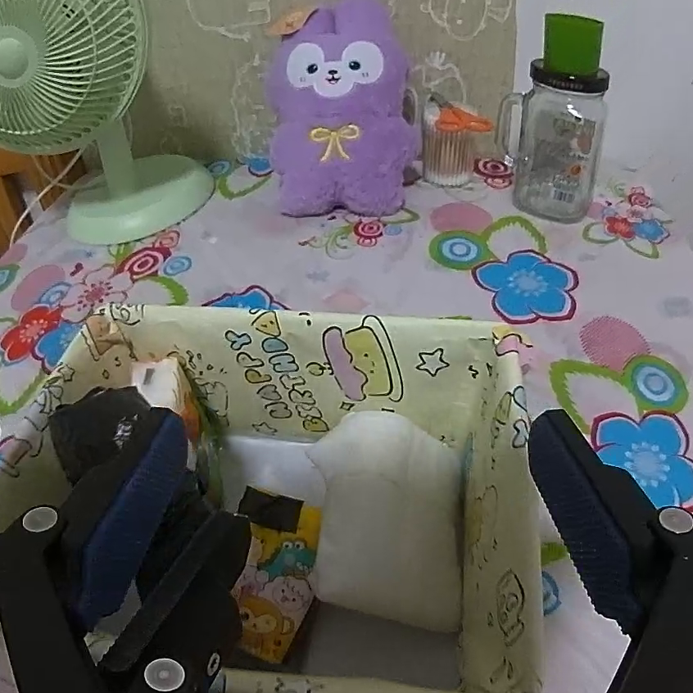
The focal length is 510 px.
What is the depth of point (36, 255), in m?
0.453
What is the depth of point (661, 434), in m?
0.256
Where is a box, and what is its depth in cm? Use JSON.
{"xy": [276, 372], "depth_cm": 22.8}
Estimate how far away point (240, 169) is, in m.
0.571
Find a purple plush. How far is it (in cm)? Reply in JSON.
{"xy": [344, 147], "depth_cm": 43.6}
